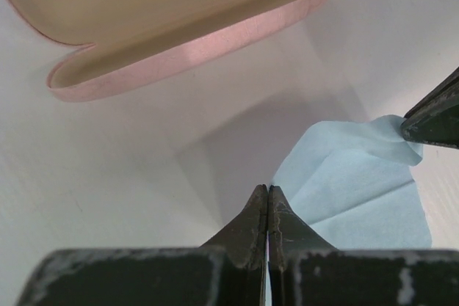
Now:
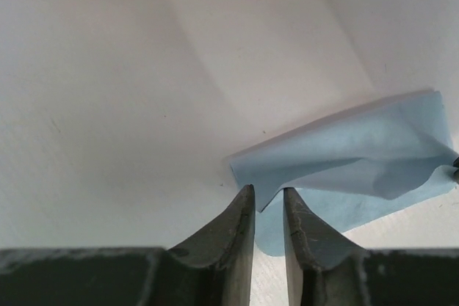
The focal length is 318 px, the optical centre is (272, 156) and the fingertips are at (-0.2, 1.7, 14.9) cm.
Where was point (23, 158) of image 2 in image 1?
[48, 234]
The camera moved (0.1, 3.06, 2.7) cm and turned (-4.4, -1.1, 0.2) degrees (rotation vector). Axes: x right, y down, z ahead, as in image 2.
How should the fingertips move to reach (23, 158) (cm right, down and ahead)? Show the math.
Same point in image 1: (48, 234)
Lens distortion: small
Corrected for the turn = (48, 234) rotated by (4.4, 1.1, -0.2) degrees = (61, 208)
Parallax in y = 208 - 158 = 50 px
Pixels from centre = 208 - 156 = 52 px
Depth = (focal length * move down - pixels from centre * move ahead) / parallax = (318 * 3.06 - 52 * 2.7) / 50 = (973.08 - 140.4) / 50 = 832.68 / 50 = 16.7 cm
Right of the camera ≈ -13.3 cm
Down from the camera ≈ 0.1 cm
From the fingertips = (right, down, depth) - fingertips = (-13.3, 0.1, 16.7) - (-0.2, 1.7, 14.9) = (-13.1, -1.6, 1.8) cm
Between the fingers? no
